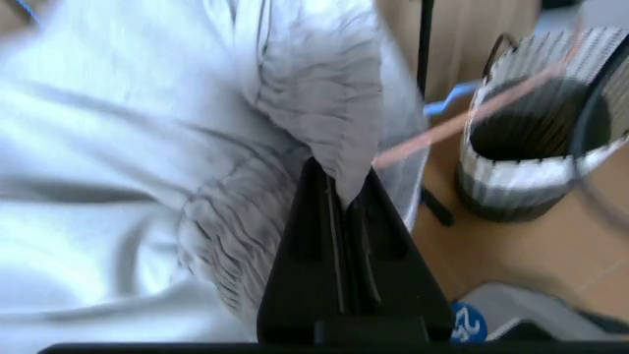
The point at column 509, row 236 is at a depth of 105.8 cm.
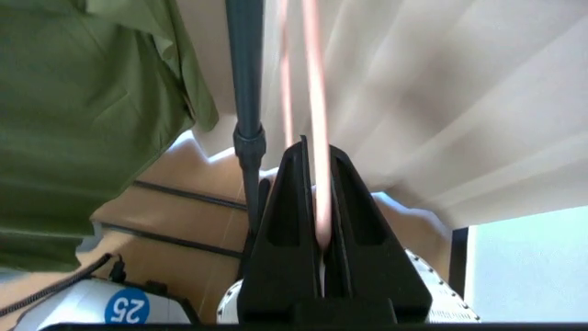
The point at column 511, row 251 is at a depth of 87.9 cm.
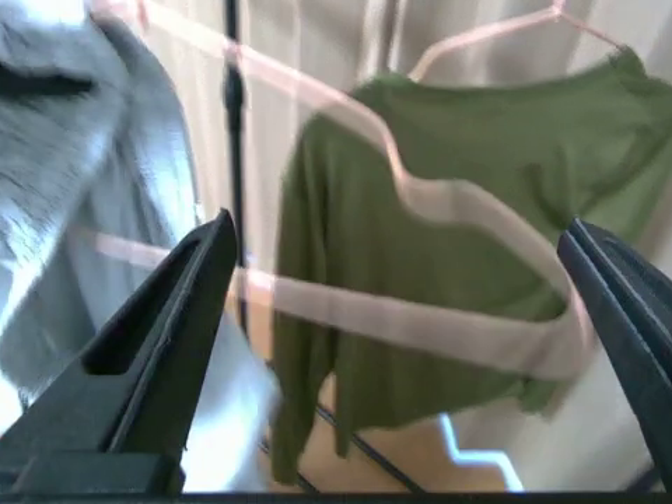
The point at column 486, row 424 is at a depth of 99.6 cm.
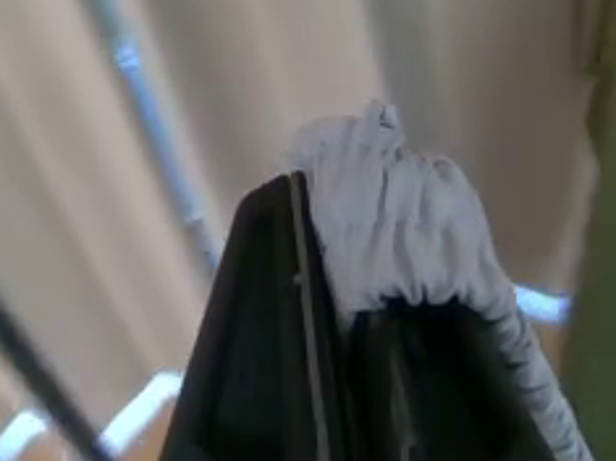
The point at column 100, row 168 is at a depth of 78.4 cm.
